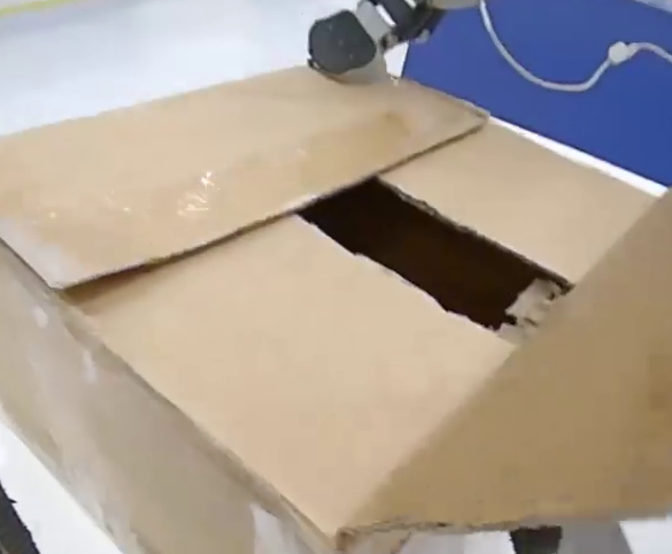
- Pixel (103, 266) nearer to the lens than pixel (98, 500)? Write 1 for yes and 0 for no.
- 1
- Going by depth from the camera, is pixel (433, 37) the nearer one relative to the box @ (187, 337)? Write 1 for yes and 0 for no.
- 0
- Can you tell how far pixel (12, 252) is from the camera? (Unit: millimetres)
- 181 mm.
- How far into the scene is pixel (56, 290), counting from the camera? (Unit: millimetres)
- 171 mm.
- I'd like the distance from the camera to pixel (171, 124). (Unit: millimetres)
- 288 mm.
